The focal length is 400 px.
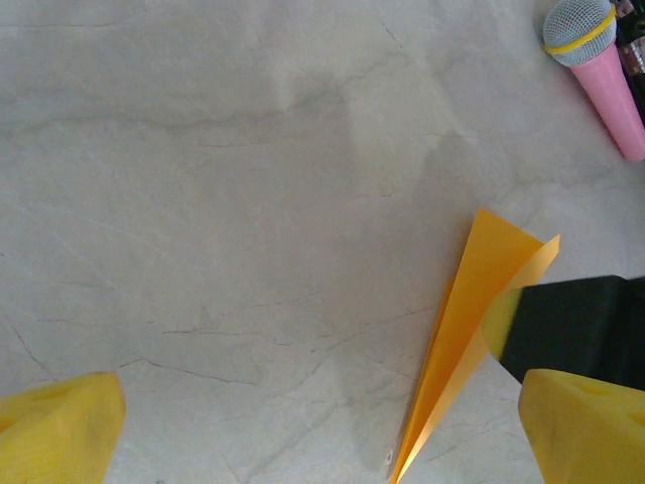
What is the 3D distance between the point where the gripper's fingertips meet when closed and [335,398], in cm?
15.4

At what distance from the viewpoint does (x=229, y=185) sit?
216 millimetres

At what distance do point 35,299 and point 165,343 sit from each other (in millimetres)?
59

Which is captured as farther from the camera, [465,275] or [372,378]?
[465,275]

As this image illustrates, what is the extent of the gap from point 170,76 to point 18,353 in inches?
5.88

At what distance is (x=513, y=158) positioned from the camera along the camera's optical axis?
1.067 ft

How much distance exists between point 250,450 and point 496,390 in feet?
0.624

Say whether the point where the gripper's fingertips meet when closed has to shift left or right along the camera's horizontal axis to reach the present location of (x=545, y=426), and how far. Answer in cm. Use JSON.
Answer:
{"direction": "right", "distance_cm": 4.8}

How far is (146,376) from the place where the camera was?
7.49 inches

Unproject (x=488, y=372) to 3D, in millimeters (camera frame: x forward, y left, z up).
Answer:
(293, -128, -96)

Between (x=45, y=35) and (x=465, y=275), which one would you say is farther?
(x=465, y=275)

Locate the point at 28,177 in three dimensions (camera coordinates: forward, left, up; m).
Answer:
(0.175, 0.129, 0.029)

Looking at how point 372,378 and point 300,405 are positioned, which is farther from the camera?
point 372,378

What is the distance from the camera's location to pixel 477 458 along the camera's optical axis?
0.920 ft

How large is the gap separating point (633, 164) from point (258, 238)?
421 millimetres

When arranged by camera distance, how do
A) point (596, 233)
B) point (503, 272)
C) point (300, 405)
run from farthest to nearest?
1. point (596, 233)
2. point (503, 272)
3. point (300, 405)

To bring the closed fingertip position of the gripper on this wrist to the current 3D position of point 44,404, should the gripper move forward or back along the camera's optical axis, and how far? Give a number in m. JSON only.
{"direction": "back", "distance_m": 0.019}

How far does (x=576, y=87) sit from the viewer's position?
37.6cm

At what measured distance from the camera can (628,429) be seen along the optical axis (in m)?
0.064

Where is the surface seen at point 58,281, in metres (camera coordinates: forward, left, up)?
(0.177, 0.117, -0.017)

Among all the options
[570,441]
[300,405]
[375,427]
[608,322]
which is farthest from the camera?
[375,427]

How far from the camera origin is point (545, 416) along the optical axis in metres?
0.084

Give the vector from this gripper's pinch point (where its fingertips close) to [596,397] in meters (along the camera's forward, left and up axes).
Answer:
(-0.018, -0.052, 0.006)

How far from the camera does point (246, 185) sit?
8.67 inches

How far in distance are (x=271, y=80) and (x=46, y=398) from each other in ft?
0.662

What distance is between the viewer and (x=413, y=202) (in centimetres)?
27.3

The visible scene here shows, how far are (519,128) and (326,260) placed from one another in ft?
0.716
